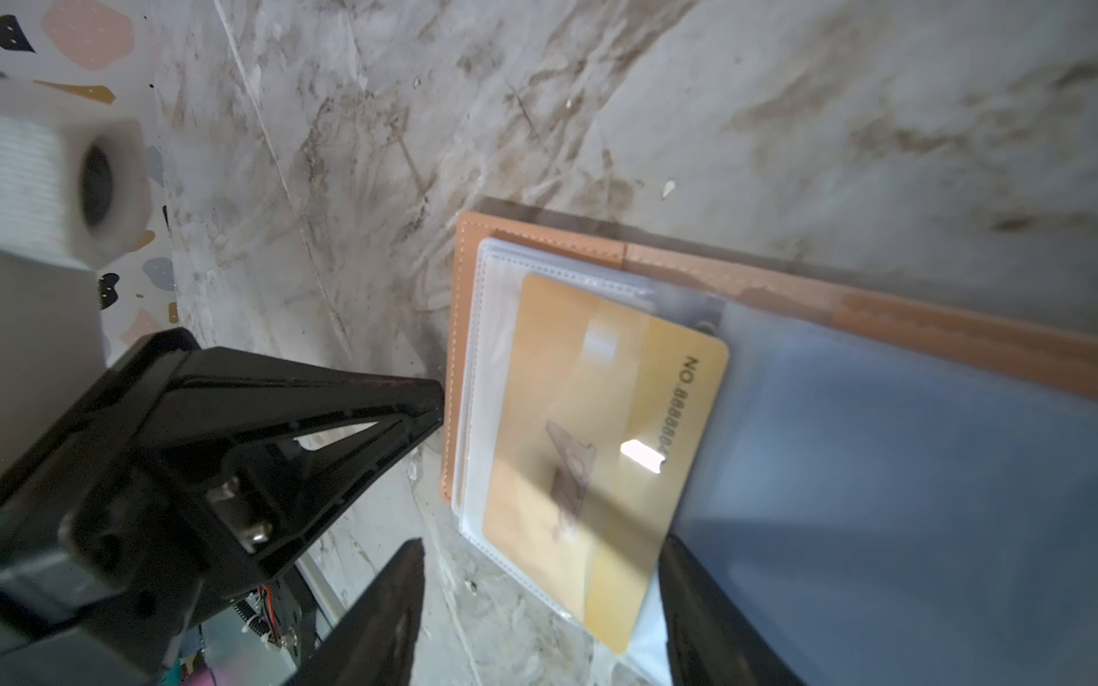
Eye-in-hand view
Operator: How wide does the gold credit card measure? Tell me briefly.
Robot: The true width of the gold credit card is 2.2 inches.
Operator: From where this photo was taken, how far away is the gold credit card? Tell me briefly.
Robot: The gold credit card has a depth from the camera of 3.9 inches.
